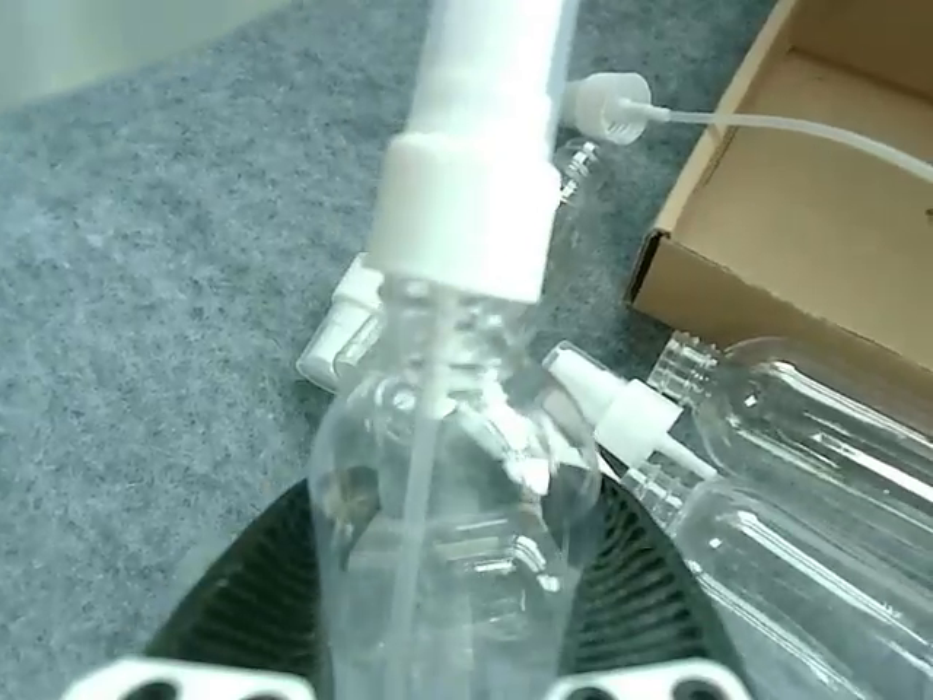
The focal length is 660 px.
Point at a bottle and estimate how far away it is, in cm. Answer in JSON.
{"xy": [779, 411], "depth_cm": 18.0}
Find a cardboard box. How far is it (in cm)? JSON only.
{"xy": [789, 234], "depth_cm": 23.2}
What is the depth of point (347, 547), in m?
0.102
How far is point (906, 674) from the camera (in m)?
0.170
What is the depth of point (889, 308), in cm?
22.0
